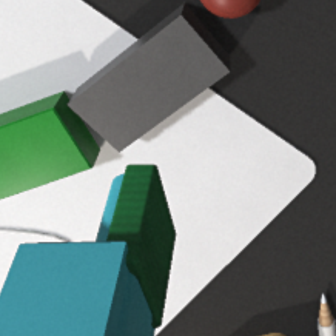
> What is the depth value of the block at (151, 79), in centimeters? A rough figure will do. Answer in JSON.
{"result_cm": 35}
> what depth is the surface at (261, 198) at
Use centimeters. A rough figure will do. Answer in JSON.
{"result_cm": 43}
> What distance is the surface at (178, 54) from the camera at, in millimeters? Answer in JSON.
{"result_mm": 342}
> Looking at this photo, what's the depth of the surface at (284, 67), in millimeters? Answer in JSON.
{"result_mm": 366}
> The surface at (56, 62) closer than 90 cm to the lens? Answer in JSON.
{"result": true}
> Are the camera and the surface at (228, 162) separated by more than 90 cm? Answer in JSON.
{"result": false}
